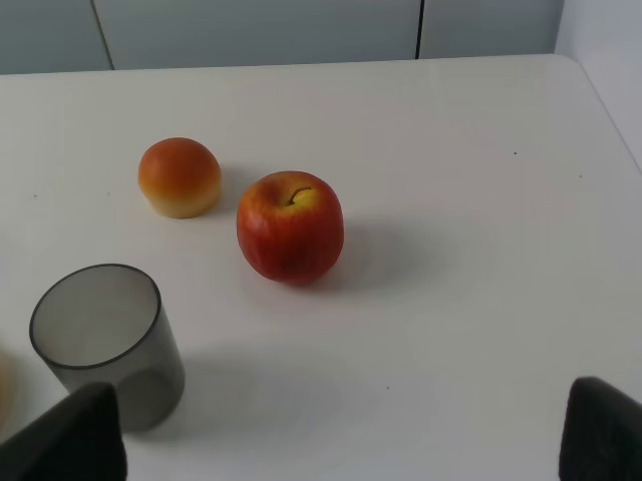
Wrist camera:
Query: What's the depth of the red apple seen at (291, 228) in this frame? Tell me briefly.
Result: The depth of the red apple seen at (291, 228) is 411 mm.
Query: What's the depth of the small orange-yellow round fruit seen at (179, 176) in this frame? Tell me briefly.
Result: The depth of the small orange-yellow round fruit seen at (179, 176) is 483 mm.
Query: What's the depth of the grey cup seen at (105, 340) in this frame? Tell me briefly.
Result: The depth of the grey cup seen at (105, 340) is 386 mm.
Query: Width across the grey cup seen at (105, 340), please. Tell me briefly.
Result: The grey cup seen at (105, 340) measures 68 mm across.
